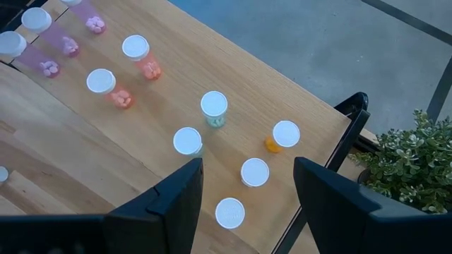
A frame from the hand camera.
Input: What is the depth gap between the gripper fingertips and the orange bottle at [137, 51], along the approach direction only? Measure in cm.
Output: Around 15.2 cm
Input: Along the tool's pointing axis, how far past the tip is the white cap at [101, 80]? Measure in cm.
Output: Around 13.4 cm
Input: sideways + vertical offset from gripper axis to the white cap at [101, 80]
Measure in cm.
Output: Left: 14.0 cm, up: 2.0 cm
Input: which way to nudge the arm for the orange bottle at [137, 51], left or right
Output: Left
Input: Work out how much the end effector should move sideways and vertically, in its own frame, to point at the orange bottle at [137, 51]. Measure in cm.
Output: Left: 10.7 cm, up: 4.6 cm
